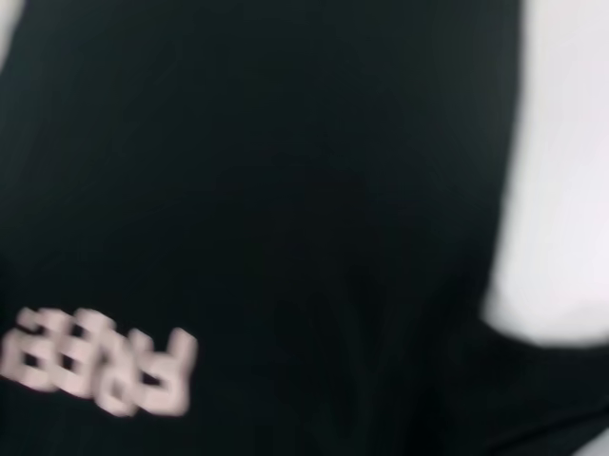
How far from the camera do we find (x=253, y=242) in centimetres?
36.6

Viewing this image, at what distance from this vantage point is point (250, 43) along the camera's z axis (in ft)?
1.450

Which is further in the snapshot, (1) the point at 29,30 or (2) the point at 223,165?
(1) the point at 29,30

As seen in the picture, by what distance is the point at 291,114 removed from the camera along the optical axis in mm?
394

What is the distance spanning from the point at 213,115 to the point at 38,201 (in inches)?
7.12

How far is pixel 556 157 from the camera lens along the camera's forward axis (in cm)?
29.5

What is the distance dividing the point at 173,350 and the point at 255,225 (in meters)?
0.093

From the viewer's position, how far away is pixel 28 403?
40.5 cm

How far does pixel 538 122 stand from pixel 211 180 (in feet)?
0.705

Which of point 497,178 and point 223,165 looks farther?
point 223,165

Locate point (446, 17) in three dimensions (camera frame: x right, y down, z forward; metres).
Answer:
(0.085, -0.132, 0.362)

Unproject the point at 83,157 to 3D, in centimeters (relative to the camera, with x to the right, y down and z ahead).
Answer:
(-19.1, -6.1, 48.9)

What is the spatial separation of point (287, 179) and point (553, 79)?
6.48 inches

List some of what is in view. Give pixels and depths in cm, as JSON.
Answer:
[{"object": "lettering", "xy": [100, 361], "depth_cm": 38.8}, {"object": "shirt", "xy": [286, 190], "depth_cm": 37.0}]

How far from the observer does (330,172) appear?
36.0 cm

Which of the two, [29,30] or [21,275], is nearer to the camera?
[21,275]

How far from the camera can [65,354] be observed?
40.6 centimetres

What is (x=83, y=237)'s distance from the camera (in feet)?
1.469
